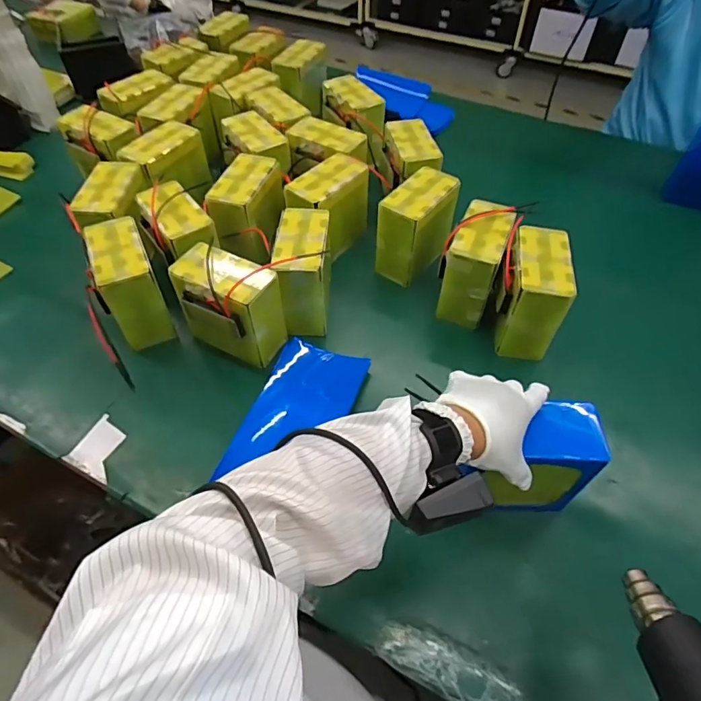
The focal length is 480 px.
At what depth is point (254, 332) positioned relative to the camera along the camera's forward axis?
26.22 inches

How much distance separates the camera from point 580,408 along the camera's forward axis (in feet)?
1.72

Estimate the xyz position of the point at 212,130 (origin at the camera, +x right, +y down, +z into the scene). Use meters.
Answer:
(-0.292, -0.468, 1.019)

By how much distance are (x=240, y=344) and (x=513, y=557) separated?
1.509 ft

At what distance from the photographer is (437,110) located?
1.16 metres

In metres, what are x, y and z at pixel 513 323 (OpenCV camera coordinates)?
(0.233, -0.039, 0.685)

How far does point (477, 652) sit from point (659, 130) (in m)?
1.22

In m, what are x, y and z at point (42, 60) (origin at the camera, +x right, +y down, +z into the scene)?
(-0.923, -0.866, 1.434)

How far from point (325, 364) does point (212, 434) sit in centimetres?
18.7

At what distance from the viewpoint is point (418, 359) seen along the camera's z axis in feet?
2.51

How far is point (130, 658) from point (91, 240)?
635mm

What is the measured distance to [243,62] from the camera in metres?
1.06

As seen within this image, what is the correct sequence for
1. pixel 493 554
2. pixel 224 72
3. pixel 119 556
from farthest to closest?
1. pixel 224 72
2. pixel 493 554
3. pixel 119 556

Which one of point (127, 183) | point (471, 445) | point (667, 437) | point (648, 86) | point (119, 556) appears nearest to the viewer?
point (119, 556)

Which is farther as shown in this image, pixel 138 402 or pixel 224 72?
pixel 224 72

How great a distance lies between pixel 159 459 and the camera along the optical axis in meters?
0.65

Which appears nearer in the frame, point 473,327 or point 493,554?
point 493,554

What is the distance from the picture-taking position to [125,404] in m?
0.69

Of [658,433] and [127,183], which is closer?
[658,433]

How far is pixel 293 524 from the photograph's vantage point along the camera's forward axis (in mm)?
302

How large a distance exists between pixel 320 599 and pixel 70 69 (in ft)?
4.31

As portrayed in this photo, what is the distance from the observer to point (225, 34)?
114.6cm

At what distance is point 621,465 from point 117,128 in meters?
1.00
